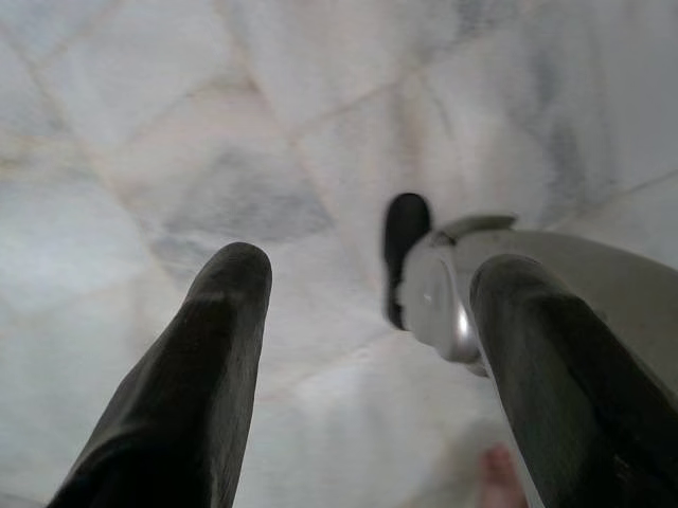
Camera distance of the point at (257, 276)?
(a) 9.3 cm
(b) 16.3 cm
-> (a) 9.3 cm
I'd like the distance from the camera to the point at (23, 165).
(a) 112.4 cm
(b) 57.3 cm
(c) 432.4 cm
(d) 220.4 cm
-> (b) 57.3 cm
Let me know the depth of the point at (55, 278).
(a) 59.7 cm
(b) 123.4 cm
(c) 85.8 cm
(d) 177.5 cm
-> (a) 59.7 cm
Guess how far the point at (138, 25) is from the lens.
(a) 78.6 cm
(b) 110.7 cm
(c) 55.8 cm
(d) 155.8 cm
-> (c) 55.8 cm
